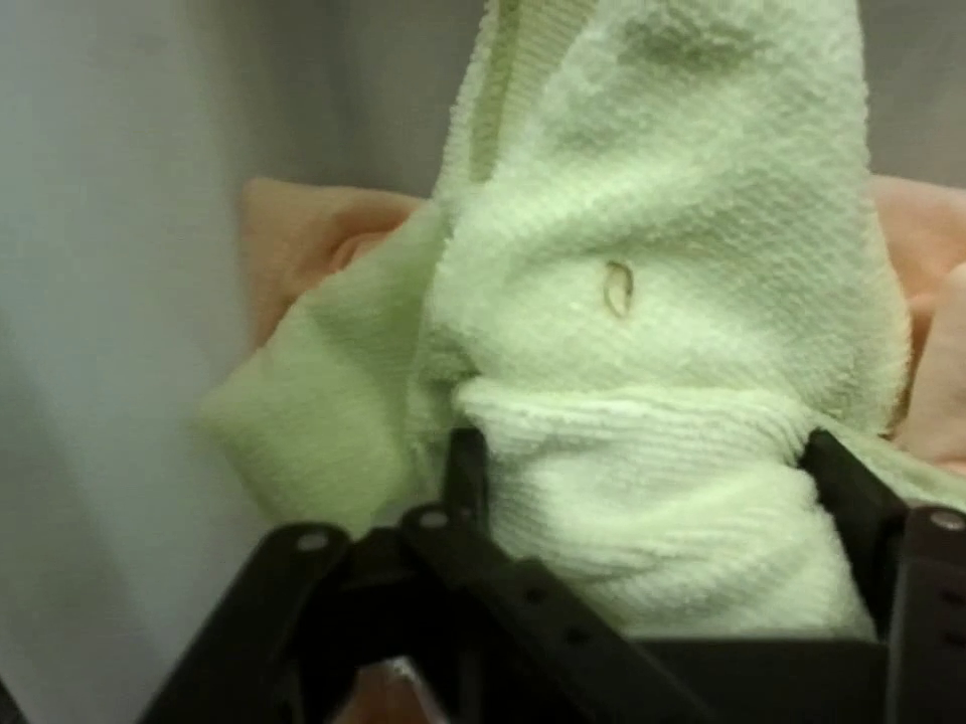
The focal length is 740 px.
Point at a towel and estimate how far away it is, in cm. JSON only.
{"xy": [660, 521], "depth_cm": 13.4}
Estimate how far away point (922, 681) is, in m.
0.077
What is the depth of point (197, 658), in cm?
8.9
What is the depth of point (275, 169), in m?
0.177
